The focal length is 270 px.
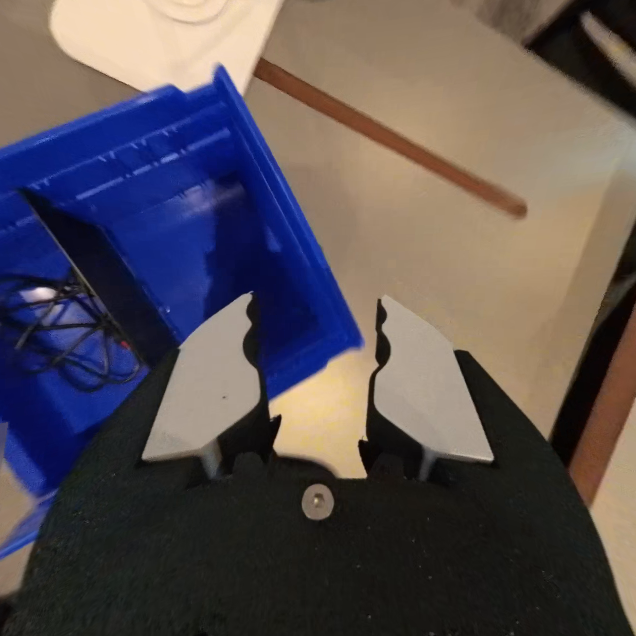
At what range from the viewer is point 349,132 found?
0.286m

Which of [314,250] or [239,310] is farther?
[314,250]

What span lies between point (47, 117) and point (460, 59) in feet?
1.391

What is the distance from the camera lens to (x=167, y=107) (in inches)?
6.85

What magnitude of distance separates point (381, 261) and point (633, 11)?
2.617ft

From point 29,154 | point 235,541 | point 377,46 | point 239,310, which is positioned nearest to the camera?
point 235,541

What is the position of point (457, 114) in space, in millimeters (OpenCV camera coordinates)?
(158, -230, 302)

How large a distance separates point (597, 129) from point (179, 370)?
522 millimetres

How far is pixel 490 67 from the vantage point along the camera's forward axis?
30.4 cm

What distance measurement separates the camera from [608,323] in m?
0.347

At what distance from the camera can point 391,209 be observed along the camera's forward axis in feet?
0.977

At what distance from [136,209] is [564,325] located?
506 millimetres

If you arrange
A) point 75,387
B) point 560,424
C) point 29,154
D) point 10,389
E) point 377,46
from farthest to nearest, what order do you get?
point 560,424, point 377,46, point 75,387, point 10,389, point 29,154

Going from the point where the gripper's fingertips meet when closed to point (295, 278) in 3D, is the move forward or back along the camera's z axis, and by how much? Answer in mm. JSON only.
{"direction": "forward", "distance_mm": 131}

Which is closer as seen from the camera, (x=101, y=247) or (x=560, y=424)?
(x=101, y=247)

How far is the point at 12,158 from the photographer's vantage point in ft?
0.519

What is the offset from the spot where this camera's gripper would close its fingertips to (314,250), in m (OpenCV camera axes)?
(-0.002, -0.037, 0.042)

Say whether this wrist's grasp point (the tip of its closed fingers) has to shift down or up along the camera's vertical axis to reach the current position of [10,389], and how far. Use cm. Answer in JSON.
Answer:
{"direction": "down", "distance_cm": 7.1}

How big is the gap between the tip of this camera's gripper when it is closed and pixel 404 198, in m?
0.221

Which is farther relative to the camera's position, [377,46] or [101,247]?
[377,46]

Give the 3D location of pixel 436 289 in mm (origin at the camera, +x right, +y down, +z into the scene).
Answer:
(139, -33, 312)

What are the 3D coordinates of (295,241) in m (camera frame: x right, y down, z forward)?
(-0.018, -0.061, 0.211)

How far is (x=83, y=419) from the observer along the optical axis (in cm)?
26.1

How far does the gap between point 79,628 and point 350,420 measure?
289 millimetres

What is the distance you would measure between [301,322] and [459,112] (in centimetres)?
29.7

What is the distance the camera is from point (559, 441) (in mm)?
342

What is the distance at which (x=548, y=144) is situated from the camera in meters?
0.321
